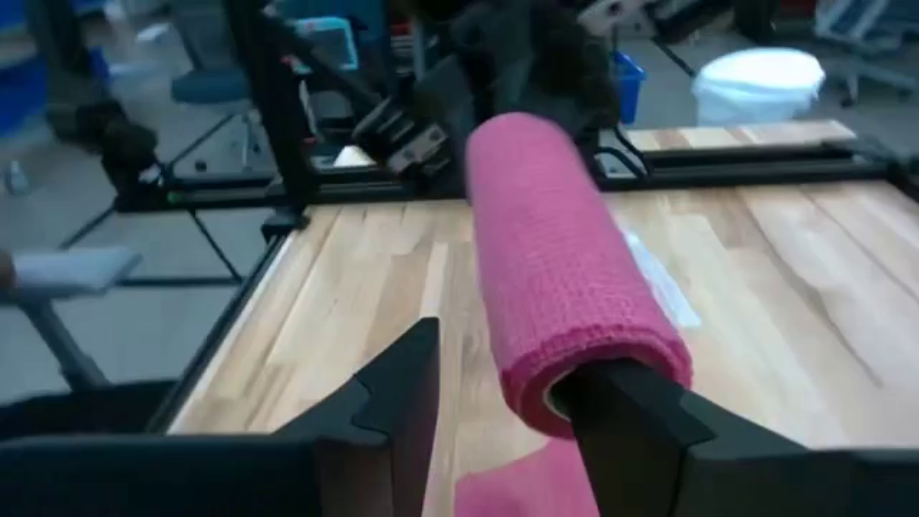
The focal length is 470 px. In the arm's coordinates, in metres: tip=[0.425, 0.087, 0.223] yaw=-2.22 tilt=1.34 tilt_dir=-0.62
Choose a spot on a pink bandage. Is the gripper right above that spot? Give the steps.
Pink bandage: pixel (566, 273)
Going straight down, the gripper lands at: (506, 338)
Offset right in the image: about 0.014 m
Offset up in the image: about -0.003 m
Image right, in the arm's axes = (cos(yaw), sin(yaw)) = (cos(-2.22), sin(-2.22)) = (-0.605, -0.797)
Image up, in the arm's axes = (-sin(yaw), cos(yaw)) = (0.797, -0.605)
Move = offset right * image right + offset up * image up = 0.014 * (-0.605, -0.797) + (-0.003) * (0.797, -0.605) = (-0.011, -0.009) m
Goal = tip + move = (0.425, 0.087) + (-0.011, -0.009) = (0.414, 0.078) m
Length of the move = sqrt((-0.011)^2 + (-0.009)^2) = 0.014 m
Lined up (within 0.02 m)? 0.014 < 0.02, so yes
